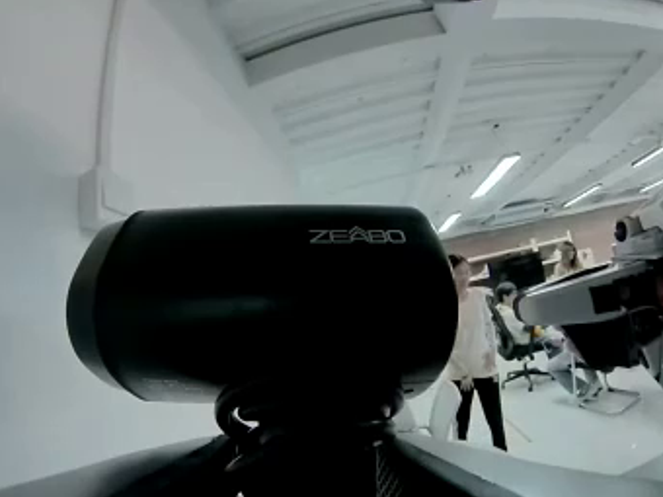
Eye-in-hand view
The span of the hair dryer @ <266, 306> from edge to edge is 6 cm.
